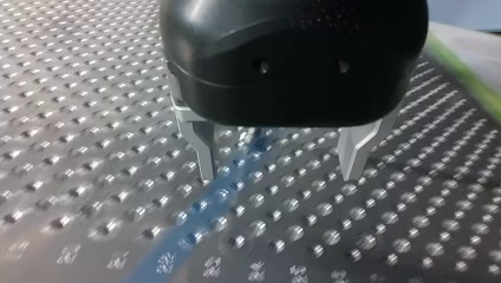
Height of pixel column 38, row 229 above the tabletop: 0 mm
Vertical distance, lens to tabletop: 136 mm
